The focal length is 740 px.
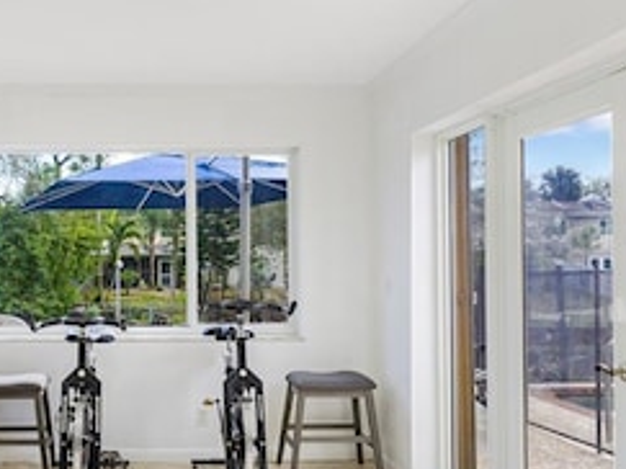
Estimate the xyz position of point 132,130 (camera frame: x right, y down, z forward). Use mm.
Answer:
(-1196, -688, 4743)

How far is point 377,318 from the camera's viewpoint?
4980 millimetres

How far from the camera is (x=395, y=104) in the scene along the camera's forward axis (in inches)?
184

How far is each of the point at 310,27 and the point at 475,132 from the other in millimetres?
1078

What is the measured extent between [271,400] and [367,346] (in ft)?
2.39

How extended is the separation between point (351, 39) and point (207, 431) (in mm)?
2568

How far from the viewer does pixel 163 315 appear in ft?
16.1

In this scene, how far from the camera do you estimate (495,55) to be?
3446 millimetres

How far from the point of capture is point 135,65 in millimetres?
4245

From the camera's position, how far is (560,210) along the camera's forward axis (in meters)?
3.34

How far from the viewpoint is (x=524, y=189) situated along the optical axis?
11.8ft

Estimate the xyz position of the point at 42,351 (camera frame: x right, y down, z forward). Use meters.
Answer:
(-1.76, 0.77, 4.54)

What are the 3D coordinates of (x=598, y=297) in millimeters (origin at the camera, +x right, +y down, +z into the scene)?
(1035, 245, 3108)

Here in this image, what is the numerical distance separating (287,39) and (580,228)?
1698 mm

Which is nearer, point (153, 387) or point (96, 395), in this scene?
point (96, 395)

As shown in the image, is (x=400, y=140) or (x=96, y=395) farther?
(x=400, y=140)

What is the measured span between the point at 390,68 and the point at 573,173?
170 cm

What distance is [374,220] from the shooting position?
16.5ft

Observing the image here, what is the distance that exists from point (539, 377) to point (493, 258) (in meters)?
0.59

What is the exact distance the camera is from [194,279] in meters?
4.97
